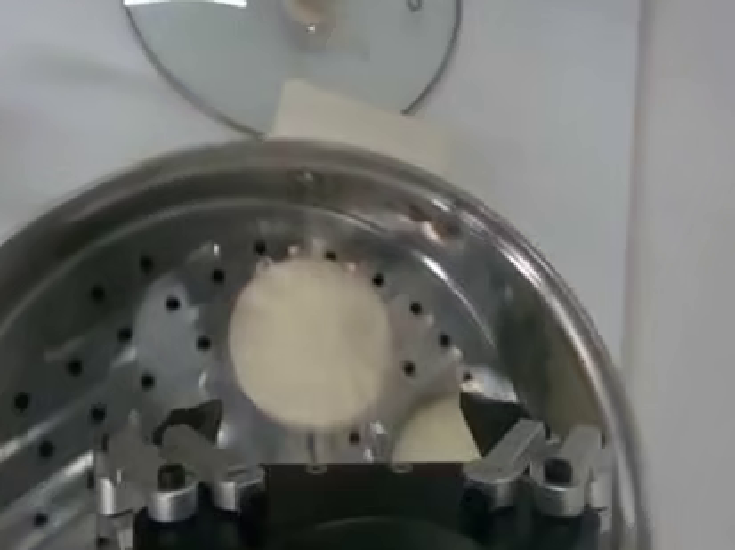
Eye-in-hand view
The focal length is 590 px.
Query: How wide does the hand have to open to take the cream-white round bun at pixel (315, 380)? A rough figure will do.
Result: 8cm
